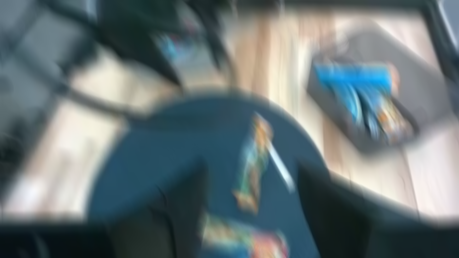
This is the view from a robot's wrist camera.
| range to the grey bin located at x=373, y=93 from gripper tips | 35.5cm |
